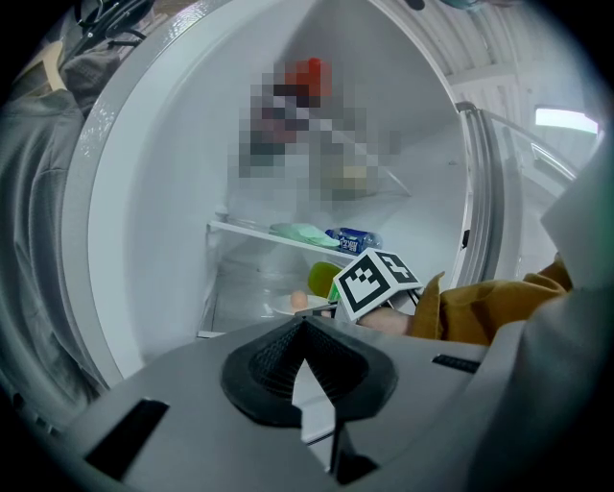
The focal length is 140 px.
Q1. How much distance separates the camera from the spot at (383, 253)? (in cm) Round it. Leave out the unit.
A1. 18

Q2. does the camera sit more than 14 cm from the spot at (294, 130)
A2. yes

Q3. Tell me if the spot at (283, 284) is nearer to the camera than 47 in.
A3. yes

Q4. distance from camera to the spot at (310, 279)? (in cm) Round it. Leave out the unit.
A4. 50

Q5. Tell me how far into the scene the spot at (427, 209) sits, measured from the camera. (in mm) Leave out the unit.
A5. 285

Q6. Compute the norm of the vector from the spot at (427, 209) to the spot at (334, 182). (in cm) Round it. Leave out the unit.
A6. 29

